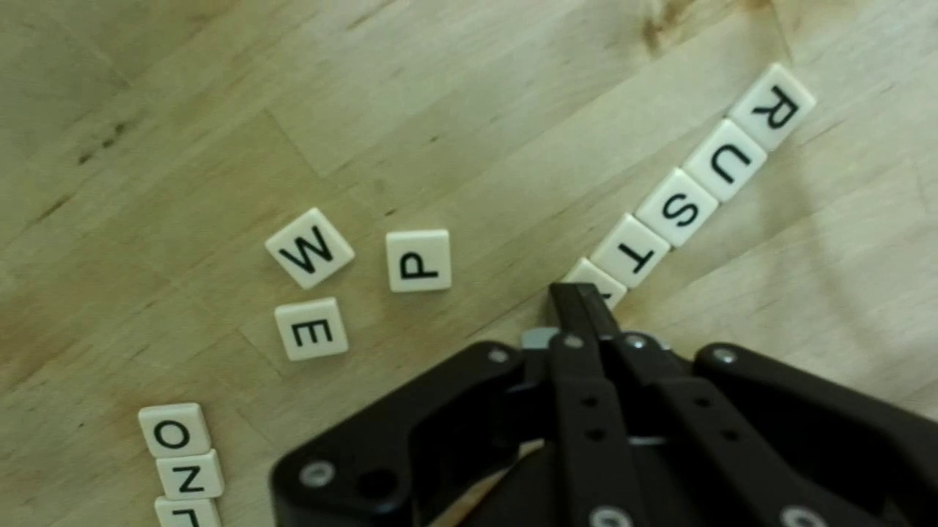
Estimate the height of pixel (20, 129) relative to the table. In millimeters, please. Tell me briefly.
Relative to the table, the height of pixel (20, 129) is 0 millimeters.
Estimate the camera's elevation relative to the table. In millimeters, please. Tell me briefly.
The camera is 152 millimeters above the table.
